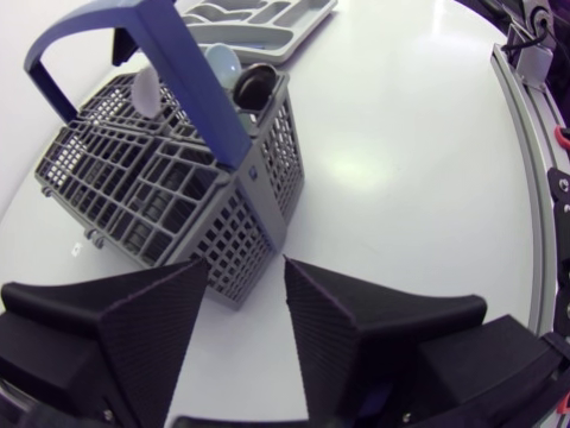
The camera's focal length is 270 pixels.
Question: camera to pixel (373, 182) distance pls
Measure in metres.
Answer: 0.248

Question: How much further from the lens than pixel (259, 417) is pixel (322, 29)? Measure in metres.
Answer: 0.245

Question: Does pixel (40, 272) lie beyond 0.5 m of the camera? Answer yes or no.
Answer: no

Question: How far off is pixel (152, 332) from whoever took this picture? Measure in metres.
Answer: 0.059

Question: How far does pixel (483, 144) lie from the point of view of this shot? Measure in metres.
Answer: 0.243

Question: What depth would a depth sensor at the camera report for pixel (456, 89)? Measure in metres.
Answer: 0.288

